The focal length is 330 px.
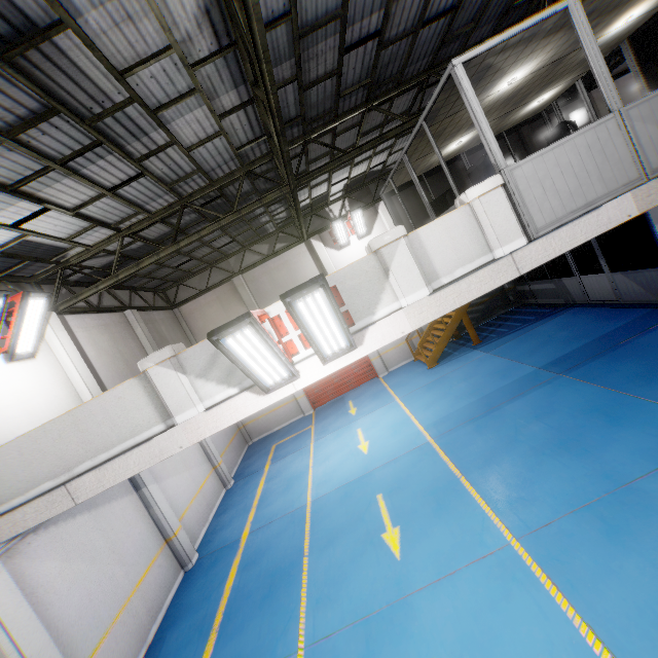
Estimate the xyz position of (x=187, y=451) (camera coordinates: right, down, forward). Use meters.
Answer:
(-5.14, 4.47, 11.96)

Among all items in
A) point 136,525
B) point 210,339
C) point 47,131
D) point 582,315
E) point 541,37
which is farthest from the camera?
point 582,315

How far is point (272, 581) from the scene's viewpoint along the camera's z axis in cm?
715

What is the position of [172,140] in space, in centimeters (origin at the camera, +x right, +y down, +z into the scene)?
(-313, -377, 657)

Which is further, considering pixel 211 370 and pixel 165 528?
pixel 165 528

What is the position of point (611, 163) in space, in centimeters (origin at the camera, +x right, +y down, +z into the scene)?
(443, -259, 516)

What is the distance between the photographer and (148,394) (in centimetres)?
531

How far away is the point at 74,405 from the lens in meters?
8.38

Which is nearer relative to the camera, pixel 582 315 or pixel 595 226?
pixel 595 226

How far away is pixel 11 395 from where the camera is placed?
7035 mm

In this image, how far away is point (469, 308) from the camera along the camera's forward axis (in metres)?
17.2

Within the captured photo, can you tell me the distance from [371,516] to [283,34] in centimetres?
966

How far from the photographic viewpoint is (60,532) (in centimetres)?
661

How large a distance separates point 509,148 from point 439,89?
7053mm

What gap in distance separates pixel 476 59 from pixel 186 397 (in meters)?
6.97

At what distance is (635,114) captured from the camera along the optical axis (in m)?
5.12

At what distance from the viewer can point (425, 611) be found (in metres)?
5.00

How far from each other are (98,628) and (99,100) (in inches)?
374

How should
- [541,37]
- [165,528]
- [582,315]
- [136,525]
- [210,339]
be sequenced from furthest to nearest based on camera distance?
[582,315] > [165,528] > [136,525] > [541,37] > [210,339]

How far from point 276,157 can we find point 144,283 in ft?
30.0

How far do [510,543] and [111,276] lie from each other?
10.9 meters

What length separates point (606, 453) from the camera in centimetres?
606

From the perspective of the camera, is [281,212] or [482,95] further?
[281,212]
